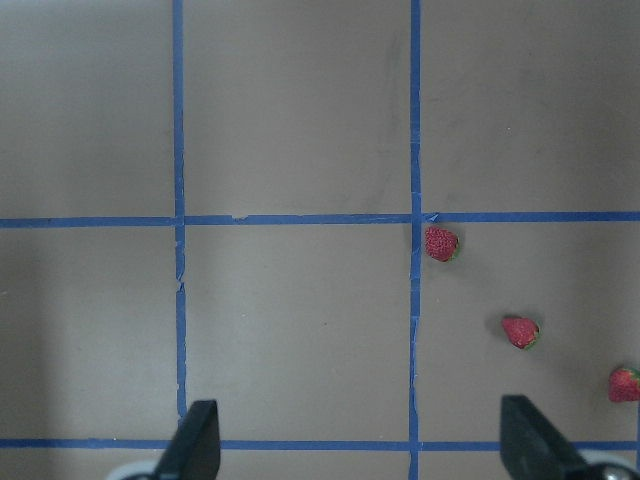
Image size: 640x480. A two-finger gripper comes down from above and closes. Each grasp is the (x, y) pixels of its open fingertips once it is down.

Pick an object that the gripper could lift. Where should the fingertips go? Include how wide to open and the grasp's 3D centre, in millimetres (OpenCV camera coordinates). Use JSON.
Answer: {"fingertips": [[433, 270], [444, 218]], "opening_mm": 53, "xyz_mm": [119, 3, 471]}

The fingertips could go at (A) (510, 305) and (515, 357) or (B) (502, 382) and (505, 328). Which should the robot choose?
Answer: A

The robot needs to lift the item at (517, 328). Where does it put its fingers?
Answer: [[505, 351], [531, 309]]

